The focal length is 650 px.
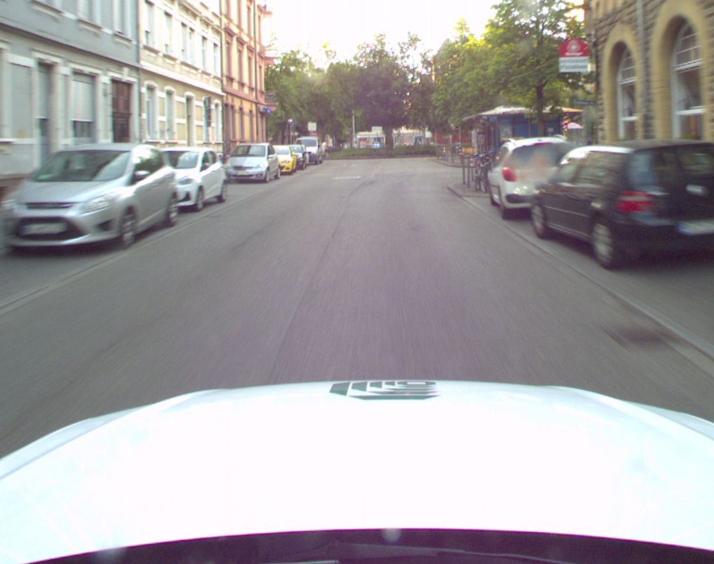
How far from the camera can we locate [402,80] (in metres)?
57.2

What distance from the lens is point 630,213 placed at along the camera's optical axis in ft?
22.6

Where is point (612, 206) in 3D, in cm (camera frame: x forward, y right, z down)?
(714, 284, -84)

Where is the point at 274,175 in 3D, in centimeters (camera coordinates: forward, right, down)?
(2707, -350, -448)

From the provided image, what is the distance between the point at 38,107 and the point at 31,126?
91 cm

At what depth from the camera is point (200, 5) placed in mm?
31021

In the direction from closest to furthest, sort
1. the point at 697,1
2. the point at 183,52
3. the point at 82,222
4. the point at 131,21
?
the point at 82,222 < the point at 697,1 < the point at 131,21 < the point at 183,52

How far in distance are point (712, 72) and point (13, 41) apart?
1544cm

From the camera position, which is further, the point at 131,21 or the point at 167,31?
the point at 167,31

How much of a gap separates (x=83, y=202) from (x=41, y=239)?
29.0 inches

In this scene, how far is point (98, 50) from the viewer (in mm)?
19645

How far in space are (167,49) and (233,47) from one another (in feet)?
41.9

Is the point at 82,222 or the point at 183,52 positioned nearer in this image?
the point at 82,222

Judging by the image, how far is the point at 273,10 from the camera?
158ft

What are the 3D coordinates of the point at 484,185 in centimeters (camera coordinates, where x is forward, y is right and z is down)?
(1750, 346, -262)

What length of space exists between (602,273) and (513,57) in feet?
86.5

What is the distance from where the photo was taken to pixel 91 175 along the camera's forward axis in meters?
11.5

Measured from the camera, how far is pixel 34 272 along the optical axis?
8.45 m

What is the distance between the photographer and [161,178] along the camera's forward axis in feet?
38.2

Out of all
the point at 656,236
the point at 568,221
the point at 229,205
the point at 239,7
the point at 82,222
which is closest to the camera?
the point at 656,236

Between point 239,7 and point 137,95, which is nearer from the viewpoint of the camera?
point 137,95

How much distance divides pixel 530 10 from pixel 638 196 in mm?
26254

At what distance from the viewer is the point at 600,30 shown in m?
16.5
